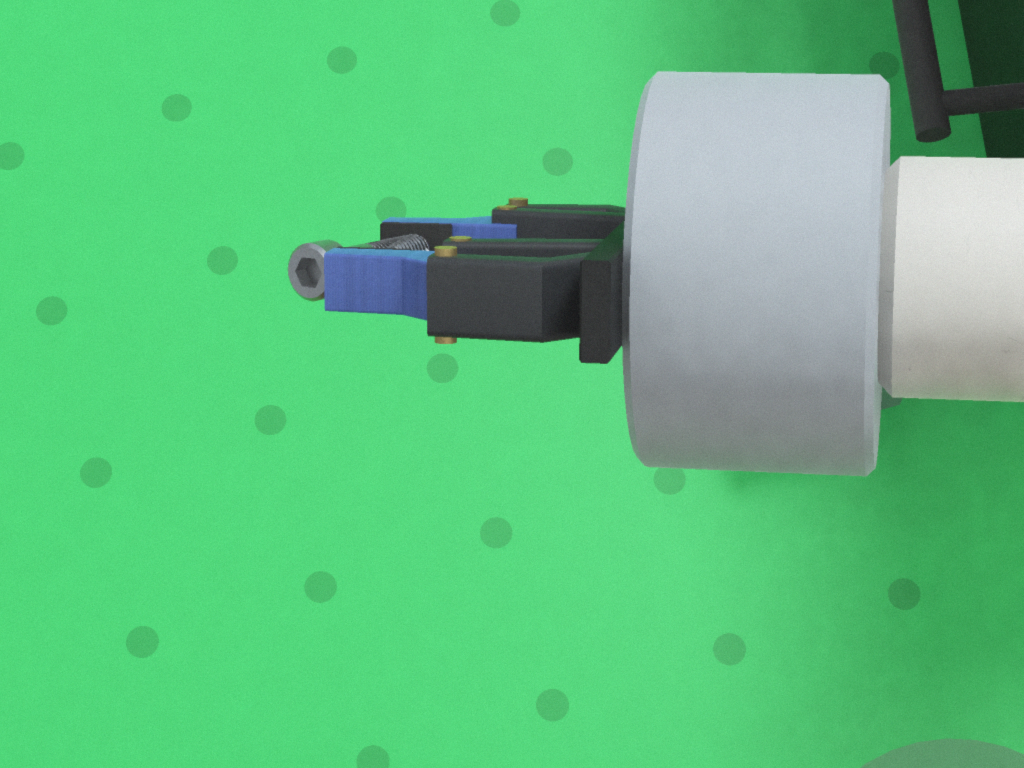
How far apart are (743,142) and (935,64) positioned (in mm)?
283

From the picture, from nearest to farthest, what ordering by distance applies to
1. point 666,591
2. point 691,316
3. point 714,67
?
point 691,316, point 666,591, point 714,67

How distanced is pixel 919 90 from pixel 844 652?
17.5 centimetres

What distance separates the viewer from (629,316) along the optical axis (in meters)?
0.486

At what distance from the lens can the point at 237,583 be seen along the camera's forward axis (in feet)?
2.557

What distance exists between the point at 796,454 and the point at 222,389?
0.335 m

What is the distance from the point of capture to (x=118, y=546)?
30.85 inches

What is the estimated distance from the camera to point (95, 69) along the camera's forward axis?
83.8cm

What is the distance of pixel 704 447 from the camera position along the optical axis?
50.3cm

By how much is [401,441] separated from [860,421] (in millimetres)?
322

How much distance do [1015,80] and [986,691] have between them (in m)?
0.189

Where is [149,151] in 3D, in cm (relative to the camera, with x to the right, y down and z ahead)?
(-12.1, -7.8, 82.8)

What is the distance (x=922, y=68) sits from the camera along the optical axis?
2.469ft

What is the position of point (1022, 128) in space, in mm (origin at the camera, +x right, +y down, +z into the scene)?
(157, -79, 763)

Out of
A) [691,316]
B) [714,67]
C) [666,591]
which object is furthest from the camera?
[714,67]

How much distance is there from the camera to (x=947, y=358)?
0.497 metres

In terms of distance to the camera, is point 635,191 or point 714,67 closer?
point 635,191

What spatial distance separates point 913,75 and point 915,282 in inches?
10.84

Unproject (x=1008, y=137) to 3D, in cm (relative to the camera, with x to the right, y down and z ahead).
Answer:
(15.7, -7.8, 78.3)

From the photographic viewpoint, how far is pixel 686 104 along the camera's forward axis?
498 millimetres

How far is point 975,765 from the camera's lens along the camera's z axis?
2.332 ft

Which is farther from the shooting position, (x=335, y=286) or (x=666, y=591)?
(x=666, y=591)
